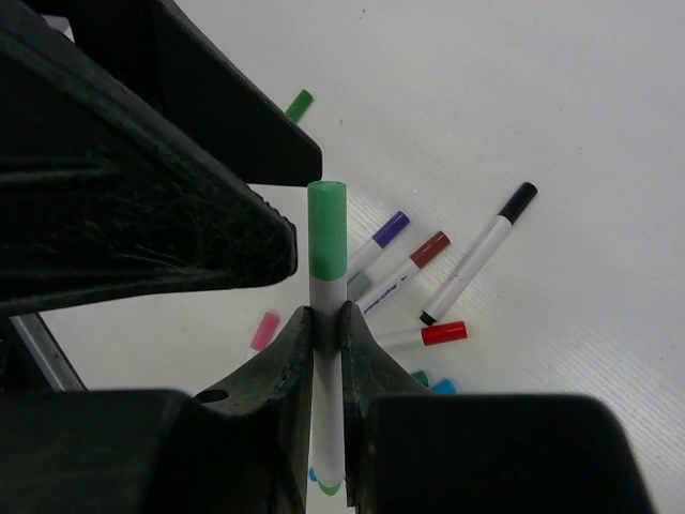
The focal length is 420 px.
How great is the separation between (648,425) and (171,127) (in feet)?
0.981

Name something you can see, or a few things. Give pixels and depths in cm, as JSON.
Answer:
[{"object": "white pen barrel", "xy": [326, 295], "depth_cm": 13.6}]

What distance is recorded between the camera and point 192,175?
73 mm

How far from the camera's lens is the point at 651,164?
27.5 centimetres

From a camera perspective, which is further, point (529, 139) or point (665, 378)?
point (529, 139)

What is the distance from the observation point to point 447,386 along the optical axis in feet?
0.939

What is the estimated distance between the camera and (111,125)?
0.068 meters

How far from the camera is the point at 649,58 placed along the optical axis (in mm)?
289

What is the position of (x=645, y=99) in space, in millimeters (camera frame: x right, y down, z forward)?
(205, -110, 284)

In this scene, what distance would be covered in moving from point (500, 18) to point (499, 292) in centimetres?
21.6

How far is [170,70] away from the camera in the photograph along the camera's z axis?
0.128 metres

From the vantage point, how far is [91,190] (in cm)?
7.3

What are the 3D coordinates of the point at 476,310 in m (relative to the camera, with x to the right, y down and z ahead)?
(0.092, 0.034, 0.292)

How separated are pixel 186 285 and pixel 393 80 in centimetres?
31.4

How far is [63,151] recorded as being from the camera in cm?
7.0

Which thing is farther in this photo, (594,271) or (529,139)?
(529,139)

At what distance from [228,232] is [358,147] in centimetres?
28.4

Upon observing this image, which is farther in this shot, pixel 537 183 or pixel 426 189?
pixel 426 189
